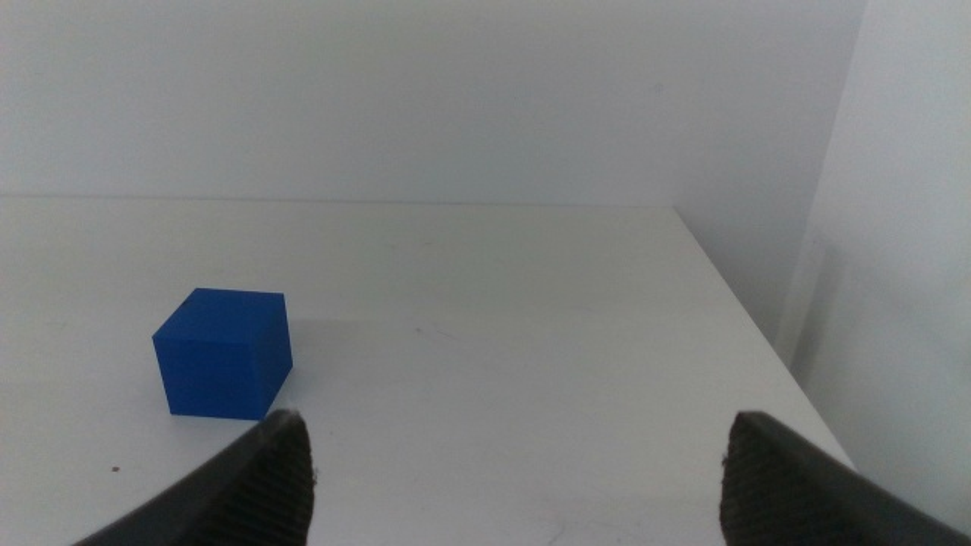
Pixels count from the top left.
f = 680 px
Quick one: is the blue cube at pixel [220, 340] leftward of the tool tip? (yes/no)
yes

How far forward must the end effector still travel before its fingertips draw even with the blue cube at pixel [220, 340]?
0.214 meters

